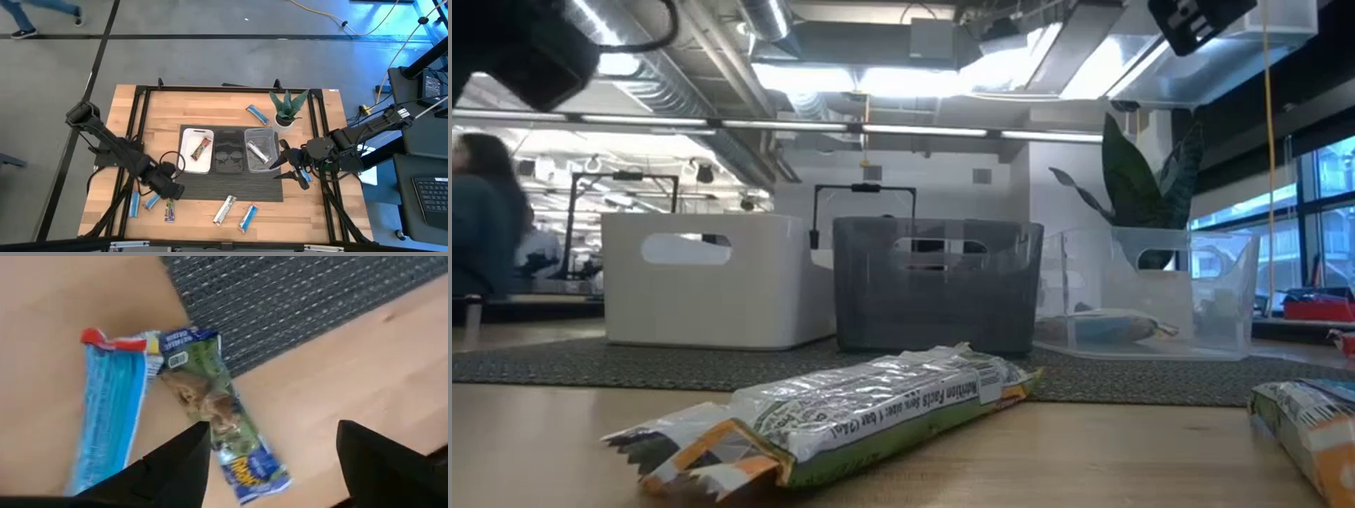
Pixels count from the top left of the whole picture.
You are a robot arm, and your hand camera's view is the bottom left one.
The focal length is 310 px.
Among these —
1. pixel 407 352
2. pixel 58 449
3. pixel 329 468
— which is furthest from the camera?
pixel 329 468

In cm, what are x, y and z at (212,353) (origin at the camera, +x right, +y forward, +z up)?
(-0.6, 16.8, 1.5)

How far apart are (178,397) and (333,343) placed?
0.337ft

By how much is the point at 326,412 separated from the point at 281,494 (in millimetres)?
73

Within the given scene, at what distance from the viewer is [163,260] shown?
0.148m

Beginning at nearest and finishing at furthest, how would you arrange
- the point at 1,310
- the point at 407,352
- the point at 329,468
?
the point at 1,310, the point at 407,352, the point at 329,468

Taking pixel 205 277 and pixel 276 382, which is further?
pixel 276 382

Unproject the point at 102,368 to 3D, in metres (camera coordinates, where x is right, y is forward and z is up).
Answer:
(-0.054, 0.141, 0.006)

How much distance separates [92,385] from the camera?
5.60 inches

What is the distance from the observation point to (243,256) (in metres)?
0.158

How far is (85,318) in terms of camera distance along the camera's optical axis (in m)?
0.149

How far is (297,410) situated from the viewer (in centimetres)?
20.9

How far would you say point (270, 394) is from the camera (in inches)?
7.79

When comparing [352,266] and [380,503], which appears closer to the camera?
[380,503]

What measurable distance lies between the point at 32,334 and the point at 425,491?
160 millimetres

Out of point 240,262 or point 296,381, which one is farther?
point 296,381

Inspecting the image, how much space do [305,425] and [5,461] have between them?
17.9cm

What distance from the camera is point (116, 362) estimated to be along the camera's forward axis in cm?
14.4

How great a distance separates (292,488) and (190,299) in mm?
164

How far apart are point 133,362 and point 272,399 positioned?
0.304ft

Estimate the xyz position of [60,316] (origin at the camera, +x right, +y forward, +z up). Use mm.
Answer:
(-75, 146, 30)

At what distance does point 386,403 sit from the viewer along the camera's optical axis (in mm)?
232

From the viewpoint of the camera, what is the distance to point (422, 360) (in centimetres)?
22.5
